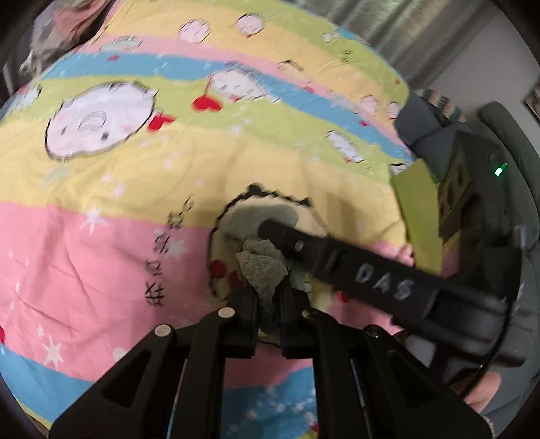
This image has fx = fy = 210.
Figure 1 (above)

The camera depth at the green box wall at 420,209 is twenty-six centimetres.
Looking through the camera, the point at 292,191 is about twenty-one centimetres away.
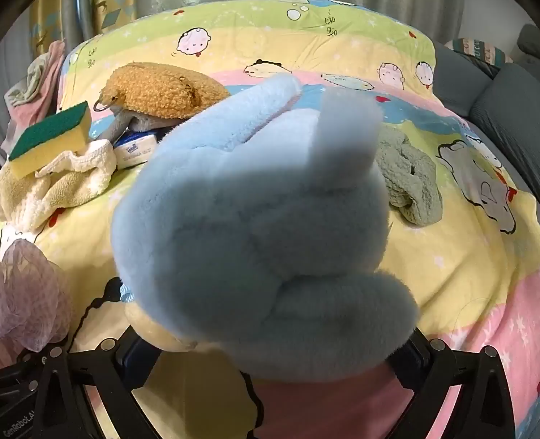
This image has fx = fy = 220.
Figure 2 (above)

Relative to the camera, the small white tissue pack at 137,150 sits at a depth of sixteen centimetres.
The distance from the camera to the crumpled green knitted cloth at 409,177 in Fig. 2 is twelve centimetres.
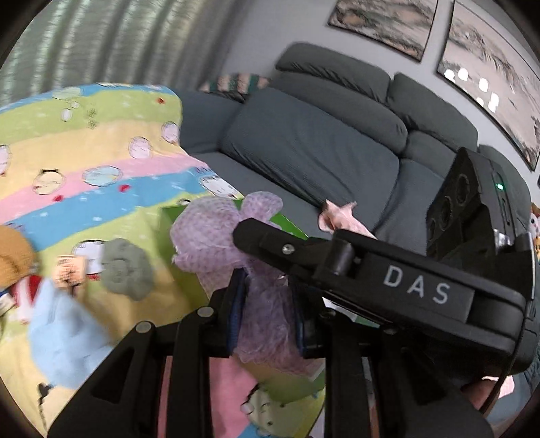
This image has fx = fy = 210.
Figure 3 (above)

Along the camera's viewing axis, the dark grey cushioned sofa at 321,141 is seventy centimetres out.
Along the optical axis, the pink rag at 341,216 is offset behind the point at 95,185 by twenty-six centimetres.
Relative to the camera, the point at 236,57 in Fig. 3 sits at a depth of one hundred five centimetres.
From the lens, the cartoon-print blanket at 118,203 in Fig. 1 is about thirteen centimetres away.
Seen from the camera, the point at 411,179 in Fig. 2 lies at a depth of twelve centimetres.
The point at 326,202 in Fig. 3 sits sixty-five centimetres from the camera.
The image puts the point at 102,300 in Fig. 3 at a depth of eighteen centimetres.
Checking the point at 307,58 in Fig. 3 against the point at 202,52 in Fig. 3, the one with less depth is the point at 307,58 in Fig. 3.
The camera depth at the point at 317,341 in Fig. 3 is seven centimetres.
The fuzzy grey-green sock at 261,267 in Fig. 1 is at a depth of ten centimetres.
